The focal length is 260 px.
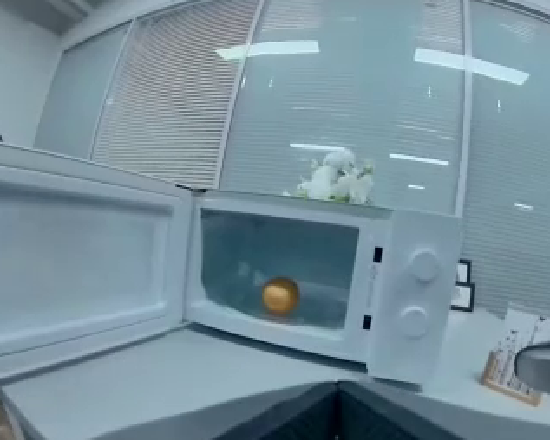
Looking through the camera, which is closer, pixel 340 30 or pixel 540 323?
pixel 540 323

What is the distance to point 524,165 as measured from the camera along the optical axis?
803 millimetres

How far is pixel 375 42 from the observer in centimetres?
108.3

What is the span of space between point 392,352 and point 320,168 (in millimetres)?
345

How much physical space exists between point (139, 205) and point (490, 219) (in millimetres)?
1157

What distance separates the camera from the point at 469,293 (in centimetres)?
77.5

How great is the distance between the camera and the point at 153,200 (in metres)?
0.394

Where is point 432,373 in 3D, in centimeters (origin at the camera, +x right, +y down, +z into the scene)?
(21.0, 21.0, 27.6)

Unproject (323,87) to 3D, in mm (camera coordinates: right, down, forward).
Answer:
(201, -614, 1144)

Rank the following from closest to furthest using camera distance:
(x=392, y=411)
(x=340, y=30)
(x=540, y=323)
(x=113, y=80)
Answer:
(x=392, y=411) → (x=540, y=323) → (x=340, y=30) → (x=113, y=80)

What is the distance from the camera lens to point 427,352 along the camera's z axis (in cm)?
28.0

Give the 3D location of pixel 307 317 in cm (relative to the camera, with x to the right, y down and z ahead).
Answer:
(5.5, 17.6, 44.6)

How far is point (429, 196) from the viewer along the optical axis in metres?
0.941

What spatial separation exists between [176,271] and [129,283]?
8.4 cm

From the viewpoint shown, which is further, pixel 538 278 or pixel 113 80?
pixel 113 80

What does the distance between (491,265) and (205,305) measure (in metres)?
1.061

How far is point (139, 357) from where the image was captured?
1.087 feet

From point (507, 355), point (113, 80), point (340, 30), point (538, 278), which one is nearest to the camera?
point (507, 355)

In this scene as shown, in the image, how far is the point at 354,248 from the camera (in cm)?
42.1

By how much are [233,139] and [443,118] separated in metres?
0.954

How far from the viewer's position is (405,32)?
1.039m

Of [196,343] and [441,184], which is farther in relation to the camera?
[441,184]

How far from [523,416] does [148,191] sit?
24.23 inches
